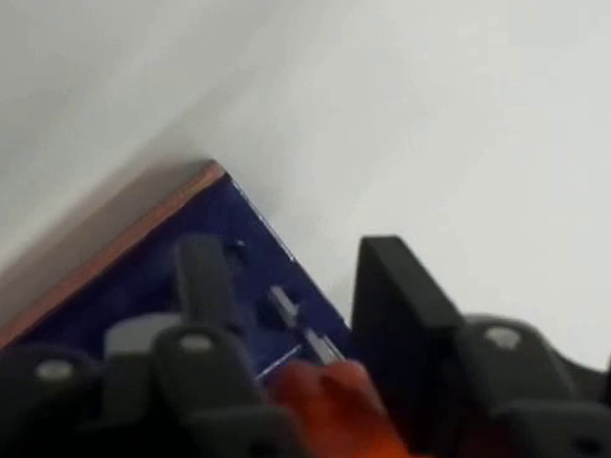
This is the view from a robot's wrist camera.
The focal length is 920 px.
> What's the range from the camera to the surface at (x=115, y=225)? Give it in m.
0.250 metres
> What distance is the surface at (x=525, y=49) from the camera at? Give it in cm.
26.7 centimetres
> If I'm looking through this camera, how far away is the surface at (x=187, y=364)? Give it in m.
0.115 metres
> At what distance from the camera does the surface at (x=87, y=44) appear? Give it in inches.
9.3 inches
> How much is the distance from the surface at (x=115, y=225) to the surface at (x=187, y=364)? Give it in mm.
141 millimetres
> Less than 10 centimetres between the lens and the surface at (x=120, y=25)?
no
